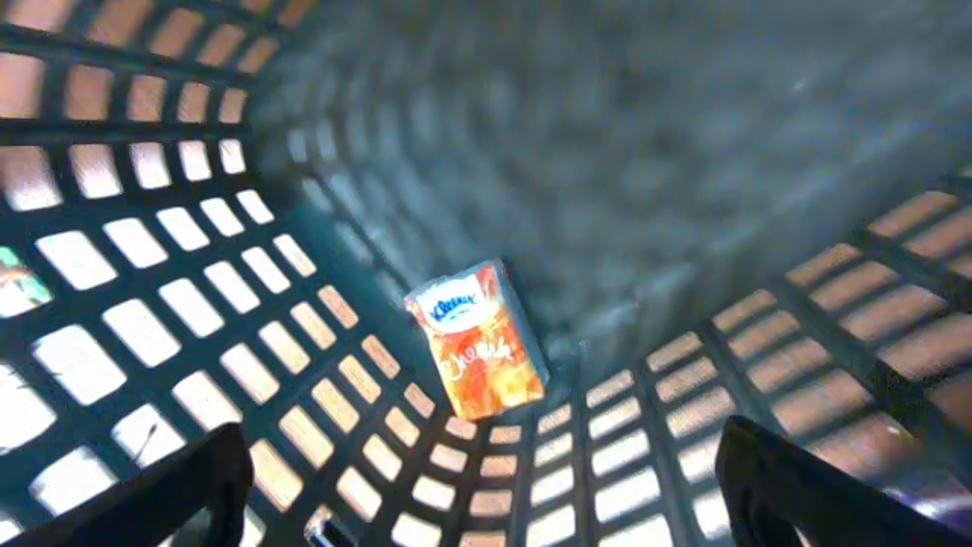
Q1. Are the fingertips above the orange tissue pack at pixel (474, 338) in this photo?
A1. no

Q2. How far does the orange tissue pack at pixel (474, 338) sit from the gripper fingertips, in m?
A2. 0.156

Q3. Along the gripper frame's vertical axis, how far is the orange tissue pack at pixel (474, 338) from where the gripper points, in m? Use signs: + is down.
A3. 0.067

